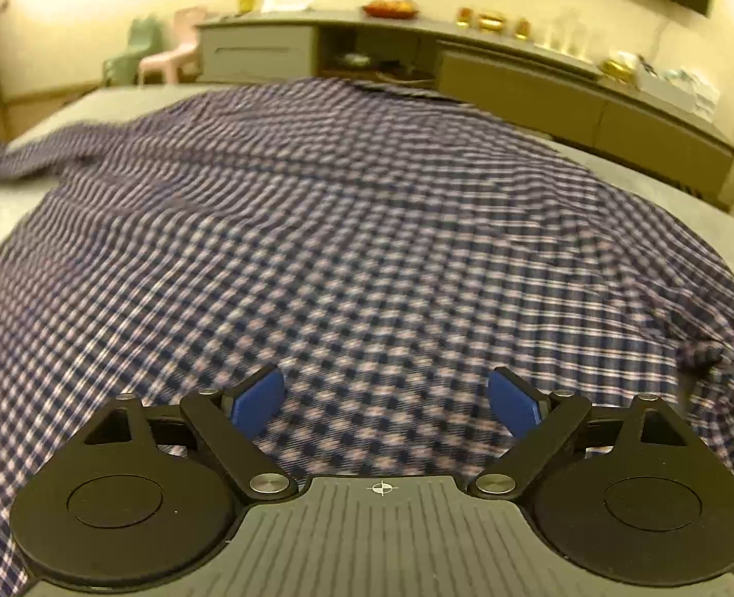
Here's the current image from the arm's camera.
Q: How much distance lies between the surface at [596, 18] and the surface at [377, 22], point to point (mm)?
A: about 857 millimetres
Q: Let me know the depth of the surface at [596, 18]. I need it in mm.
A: about 1006 millimetres
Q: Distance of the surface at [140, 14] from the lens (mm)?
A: about 1586 millimetres
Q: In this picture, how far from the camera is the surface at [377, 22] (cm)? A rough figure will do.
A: about 117 centimetres
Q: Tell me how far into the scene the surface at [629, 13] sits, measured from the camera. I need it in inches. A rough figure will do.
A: about 36 inches
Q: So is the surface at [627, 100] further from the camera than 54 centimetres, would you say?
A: yes
